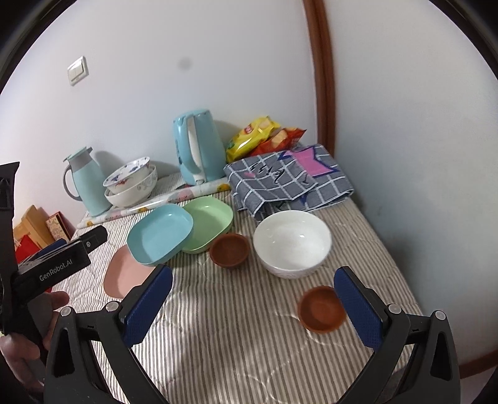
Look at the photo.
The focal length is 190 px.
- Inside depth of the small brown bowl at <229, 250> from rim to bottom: 2.2 cm
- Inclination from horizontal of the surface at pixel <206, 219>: 3°
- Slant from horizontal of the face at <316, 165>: 29°
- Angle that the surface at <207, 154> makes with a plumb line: 12°
